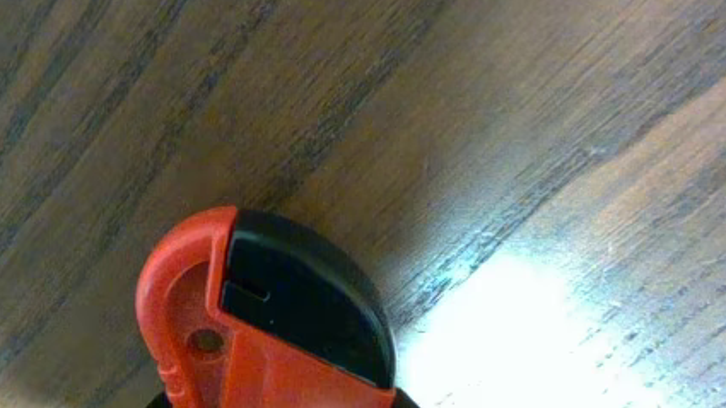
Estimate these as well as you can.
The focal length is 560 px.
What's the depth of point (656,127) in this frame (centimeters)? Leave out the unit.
8.6
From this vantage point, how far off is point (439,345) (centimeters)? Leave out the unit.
9.4
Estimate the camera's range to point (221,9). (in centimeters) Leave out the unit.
7.5
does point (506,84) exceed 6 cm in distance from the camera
Yes.
